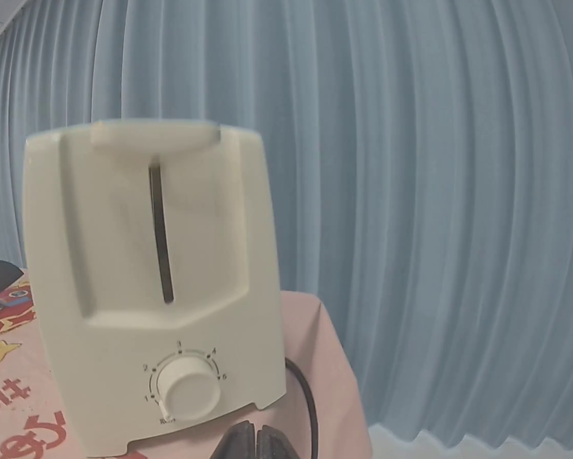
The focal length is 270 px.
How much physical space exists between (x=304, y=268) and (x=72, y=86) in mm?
1515

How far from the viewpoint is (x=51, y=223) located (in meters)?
0.08

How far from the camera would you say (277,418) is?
14.5 cm

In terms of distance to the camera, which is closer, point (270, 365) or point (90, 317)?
point (90, 317)

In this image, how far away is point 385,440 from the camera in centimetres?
83.1

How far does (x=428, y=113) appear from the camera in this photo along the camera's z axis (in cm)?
72.8

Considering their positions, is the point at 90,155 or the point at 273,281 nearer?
the point at 90,155

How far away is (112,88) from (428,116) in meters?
1.27

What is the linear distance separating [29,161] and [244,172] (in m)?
0.09

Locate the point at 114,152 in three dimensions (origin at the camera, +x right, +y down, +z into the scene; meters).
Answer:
(-0.068, -0.034, 0.095)

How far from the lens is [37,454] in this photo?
2.92 inches

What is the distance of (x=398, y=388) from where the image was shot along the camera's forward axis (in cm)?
85.6

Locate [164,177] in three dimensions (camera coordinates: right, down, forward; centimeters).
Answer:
(-5.2, -2.4, 10.8)

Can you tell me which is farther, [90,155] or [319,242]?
[319,242]

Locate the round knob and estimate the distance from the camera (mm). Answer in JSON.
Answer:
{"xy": [190, 388], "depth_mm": 100}

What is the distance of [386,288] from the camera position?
811 millimetres

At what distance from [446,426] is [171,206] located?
121.9 centimetres

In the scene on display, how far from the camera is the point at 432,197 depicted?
0.75 meters
